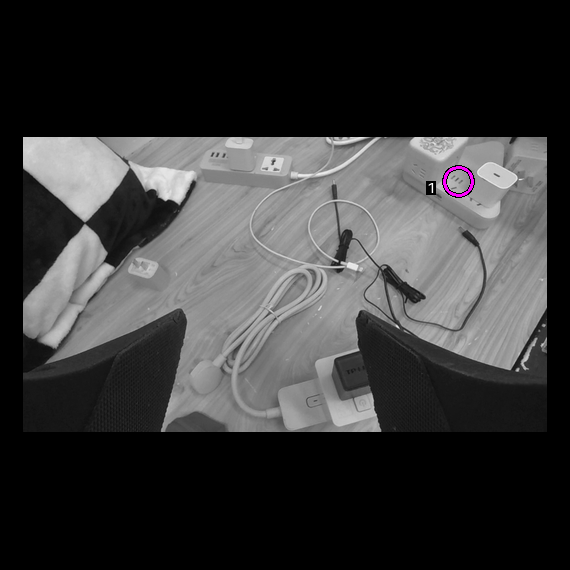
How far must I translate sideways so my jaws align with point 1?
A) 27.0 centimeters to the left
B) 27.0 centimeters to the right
B) 27.0 centimeters to the right
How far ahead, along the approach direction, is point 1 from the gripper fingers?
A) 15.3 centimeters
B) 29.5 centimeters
B) 29.5 centimeters
